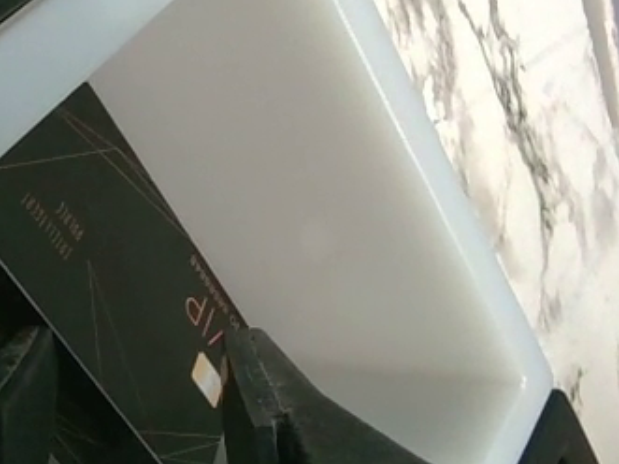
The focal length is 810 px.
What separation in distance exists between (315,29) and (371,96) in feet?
0.05

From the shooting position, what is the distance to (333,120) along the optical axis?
14.0cm

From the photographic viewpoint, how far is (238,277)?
180 mm

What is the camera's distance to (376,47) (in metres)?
0.13

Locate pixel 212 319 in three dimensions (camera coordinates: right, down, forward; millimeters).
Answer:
(-23, 20, 185)

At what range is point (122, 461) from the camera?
17.4cm

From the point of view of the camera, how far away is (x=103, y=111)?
16.5 cm

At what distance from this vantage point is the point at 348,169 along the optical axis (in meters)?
0.14

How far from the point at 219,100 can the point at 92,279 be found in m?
0.05

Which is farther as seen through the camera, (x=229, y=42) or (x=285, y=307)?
(x=285, y=307)

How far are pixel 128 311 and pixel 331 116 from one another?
64 mm

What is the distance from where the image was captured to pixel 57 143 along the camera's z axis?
0.516ft

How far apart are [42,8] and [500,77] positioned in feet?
0.84

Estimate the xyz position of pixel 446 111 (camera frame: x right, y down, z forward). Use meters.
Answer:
(0.046, -0.042, 0.293)

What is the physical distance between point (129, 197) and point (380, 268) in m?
0.06

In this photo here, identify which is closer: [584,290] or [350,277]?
[350,277]

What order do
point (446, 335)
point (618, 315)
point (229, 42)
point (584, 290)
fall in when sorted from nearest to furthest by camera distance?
point (229, 42), point (446, 335), point (584, 290), point (618, 315)

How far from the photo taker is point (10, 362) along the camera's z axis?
0.378 feet

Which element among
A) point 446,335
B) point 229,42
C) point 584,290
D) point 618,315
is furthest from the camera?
point 618,315

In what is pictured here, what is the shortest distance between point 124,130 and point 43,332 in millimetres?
52

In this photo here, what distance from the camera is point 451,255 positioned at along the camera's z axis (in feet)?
0.49

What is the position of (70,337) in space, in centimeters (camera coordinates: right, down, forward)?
(-4.9, 2.2, 15.9)
